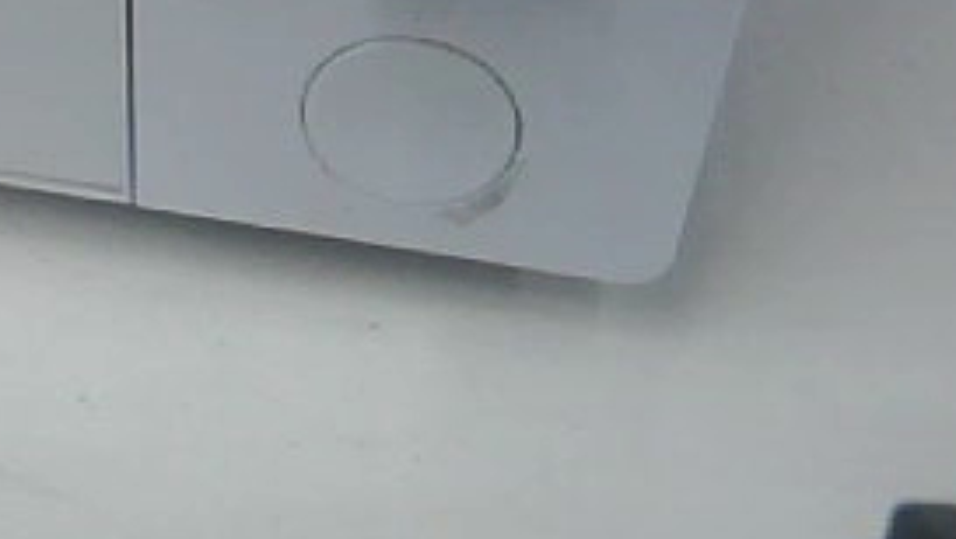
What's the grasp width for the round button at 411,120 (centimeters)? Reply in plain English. In reality, the round button at 411,120 is 3.5 centimeters wide.
